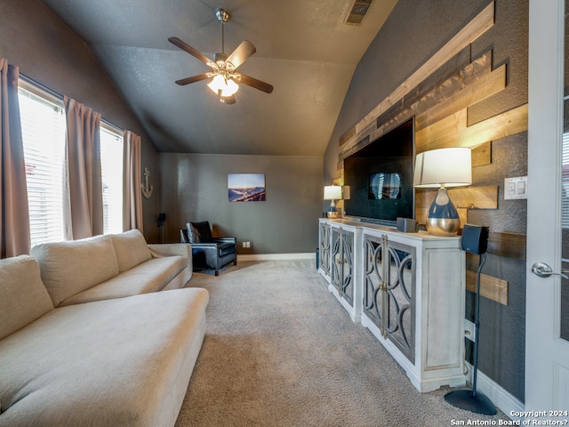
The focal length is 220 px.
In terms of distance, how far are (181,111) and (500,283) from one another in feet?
14.8

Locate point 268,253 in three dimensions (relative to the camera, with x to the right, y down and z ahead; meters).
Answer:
(-0.38, 0.93, 4.97)

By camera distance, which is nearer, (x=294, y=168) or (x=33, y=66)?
(x=33, y=66)

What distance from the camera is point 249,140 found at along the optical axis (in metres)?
4.45

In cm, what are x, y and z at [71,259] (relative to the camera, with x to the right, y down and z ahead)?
(-178, 38, 181)

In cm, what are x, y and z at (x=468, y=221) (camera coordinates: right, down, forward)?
(124, 5, 145)

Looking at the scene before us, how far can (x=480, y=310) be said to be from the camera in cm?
136

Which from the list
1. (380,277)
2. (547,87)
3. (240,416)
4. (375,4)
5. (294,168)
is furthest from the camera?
(294,168)

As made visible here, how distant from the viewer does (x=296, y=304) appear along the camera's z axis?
2.59m

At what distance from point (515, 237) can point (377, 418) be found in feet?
4.07

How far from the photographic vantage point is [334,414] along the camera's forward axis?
1.20 m

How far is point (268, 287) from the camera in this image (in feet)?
10.4

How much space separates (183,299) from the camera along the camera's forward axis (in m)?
1.62

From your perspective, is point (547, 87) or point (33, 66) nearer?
point (547, 87)

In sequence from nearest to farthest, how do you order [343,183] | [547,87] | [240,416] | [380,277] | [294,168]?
[547,87] → [240,416] → [380,277] → [343,183] → [294,168]

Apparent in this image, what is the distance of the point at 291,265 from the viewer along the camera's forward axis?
4.40 meters

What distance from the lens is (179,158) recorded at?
4777mm

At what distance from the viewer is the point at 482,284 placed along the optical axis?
1339 millimetres

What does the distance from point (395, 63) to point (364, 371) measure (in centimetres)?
286

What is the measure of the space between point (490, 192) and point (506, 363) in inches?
38.4

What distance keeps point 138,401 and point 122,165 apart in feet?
11.8

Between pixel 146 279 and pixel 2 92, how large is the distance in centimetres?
182

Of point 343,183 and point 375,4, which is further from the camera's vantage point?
point 343,183
